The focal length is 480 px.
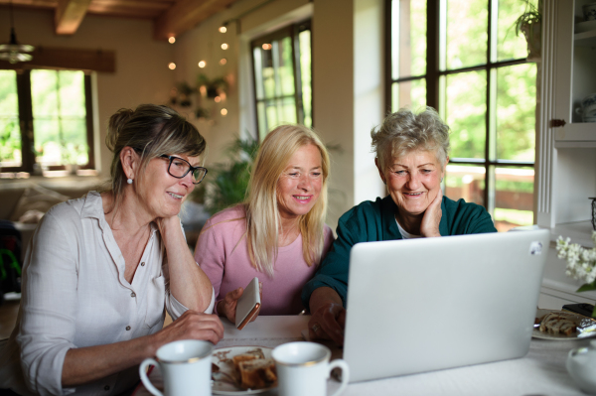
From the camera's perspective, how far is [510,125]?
2.58 metres

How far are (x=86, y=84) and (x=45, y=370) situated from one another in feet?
21.6

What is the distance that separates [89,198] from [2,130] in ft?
20.0

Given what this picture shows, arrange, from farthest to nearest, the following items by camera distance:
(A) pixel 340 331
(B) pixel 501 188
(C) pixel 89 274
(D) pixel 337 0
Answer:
(D) pixel 337 0
(B) pixel 501 188
(C) pixel 89 274
(A) pixel 340 331

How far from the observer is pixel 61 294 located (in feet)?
3.62

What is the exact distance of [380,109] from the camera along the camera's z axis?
3.50 metres

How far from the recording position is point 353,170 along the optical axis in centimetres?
348

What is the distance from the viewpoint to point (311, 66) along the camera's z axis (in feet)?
13.4

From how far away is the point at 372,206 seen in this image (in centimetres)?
162

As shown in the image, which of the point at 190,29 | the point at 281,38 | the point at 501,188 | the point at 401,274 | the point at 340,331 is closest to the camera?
the point at 401,274

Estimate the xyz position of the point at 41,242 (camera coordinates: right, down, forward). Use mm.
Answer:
(-615, 107, 1157)

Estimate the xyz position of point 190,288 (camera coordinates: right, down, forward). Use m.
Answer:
(-0.30, 0.25, 1.36)

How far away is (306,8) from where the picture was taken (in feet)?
12.9

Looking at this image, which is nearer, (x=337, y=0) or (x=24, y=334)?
(x=24, y=334)

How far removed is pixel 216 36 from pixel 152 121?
4775 millimetres

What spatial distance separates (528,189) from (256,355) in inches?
80.0

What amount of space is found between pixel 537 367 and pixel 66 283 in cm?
104

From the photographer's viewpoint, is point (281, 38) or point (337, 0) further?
point (281, 38)

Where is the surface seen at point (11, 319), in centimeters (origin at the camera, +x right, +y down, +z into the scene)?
(-211, 89, 355)

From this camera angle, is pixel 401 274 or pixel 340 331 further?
pixel 340 331

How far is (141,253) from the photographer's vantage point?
1367mm

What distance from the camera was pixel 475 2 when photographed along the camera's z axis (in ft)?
8.95

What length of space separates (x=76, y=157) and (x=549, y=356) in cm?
693
